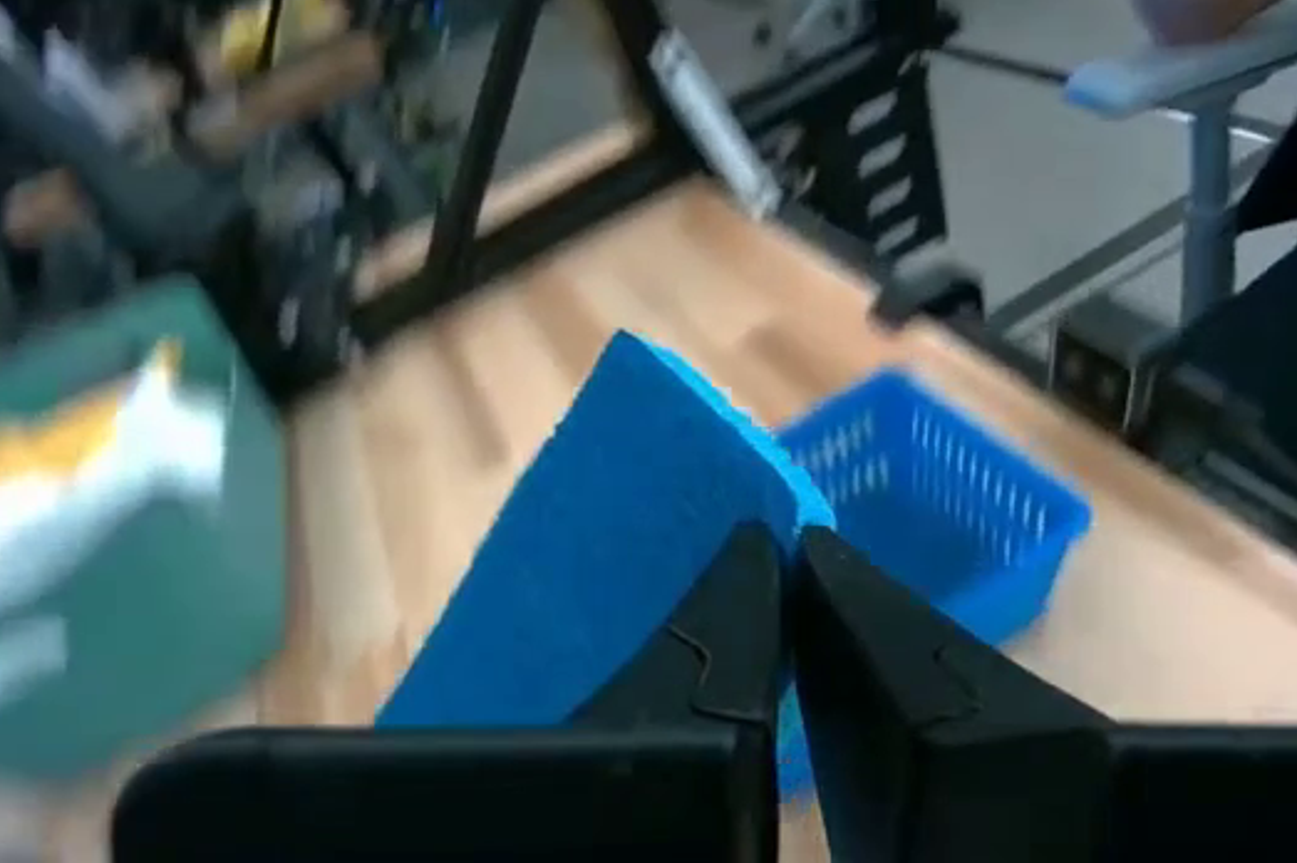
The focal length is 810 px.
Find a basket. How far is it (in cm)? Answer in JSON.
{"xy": [963, 519], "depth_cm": 32.8}
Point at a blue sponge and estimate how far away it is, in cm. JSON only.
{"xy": [658, 469], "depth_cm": 13.3}
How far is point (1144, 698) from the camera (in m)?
0.27
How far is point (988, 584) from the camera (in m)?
0.26
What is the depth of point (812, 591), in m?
0.09
